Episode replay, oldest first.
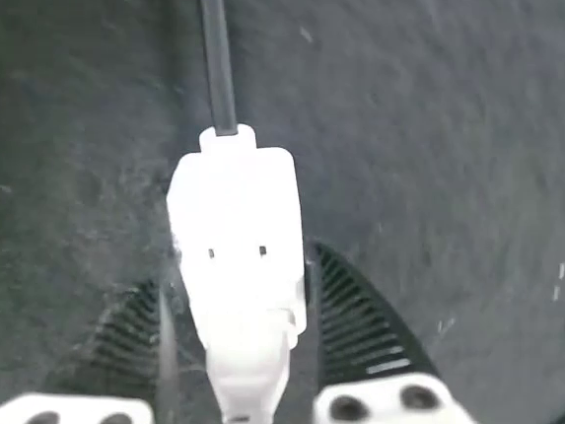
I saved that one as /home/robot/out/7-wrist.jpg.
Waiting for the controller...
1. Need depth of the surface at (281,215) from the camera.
10cm
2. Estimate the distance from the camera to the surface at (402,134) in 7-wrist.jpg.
12cm
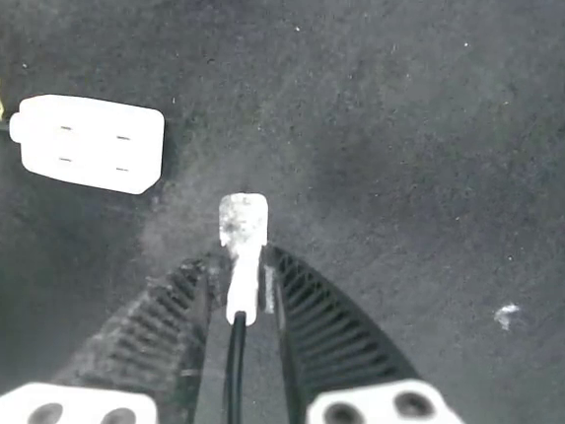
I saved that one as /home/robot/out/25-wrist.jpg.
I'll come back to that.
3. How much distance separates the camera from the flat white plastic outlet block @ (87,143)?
17cm
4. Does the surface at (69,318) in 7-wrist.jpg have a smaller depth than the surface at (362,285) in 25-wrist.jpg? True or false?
true
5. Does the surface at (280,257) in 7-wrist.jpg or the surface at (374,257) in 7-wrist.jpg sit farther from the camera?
the surface at (374,257) in 7-wrist.jpg
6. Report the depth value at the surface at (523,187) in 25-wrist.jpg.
19cm
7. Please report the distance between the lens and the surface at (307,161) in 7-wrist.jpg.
12cm
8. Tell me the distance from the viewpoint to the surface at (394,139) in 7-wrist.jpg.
12cm
